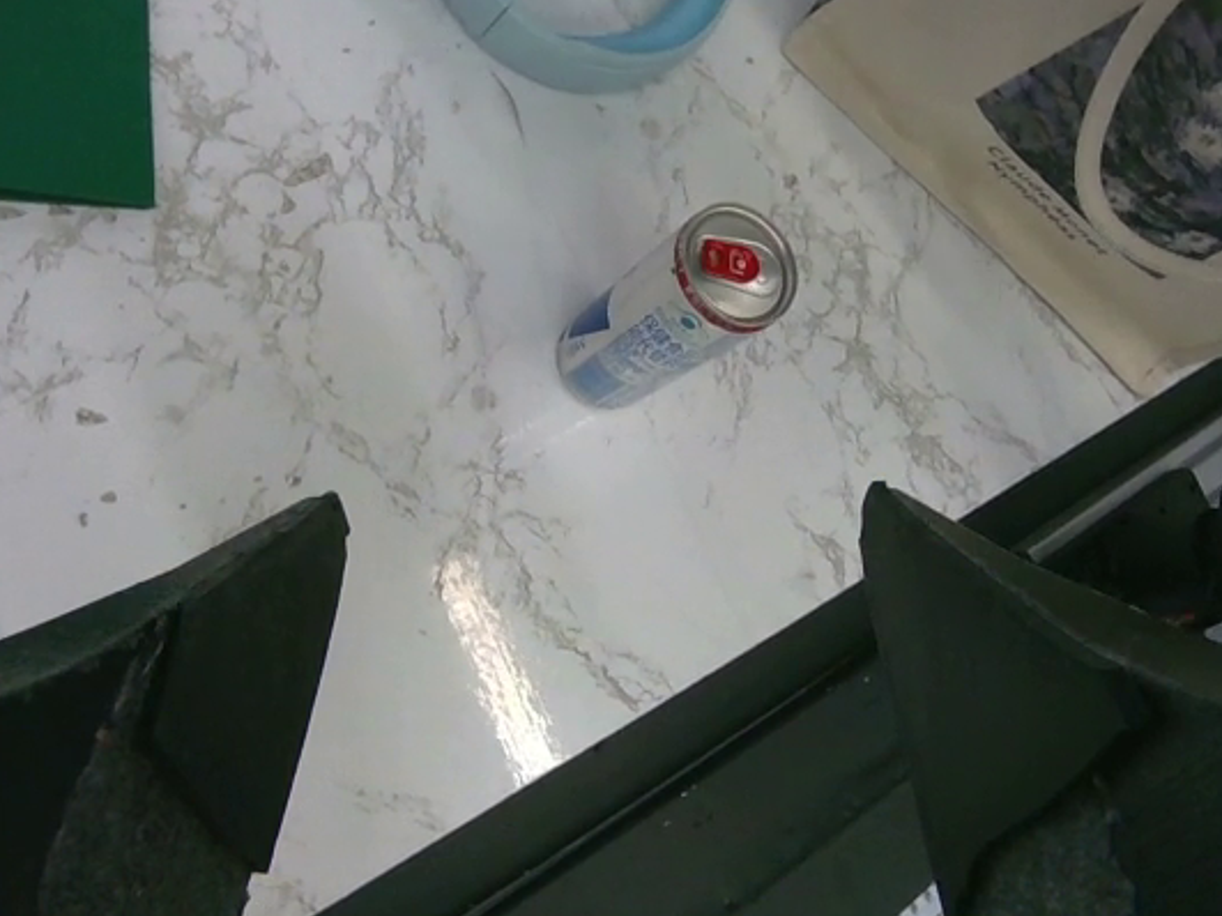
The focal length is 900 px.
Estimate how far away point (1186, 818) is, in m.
0.06
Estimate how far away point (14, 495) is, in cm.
34.2
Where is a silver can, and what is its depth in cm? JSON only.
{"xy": [716, 284], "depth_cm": 34.1}
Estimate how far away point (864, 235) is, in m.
0.56
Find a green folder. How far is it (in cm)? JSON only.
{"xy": [5, 54], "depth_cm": 36.4}
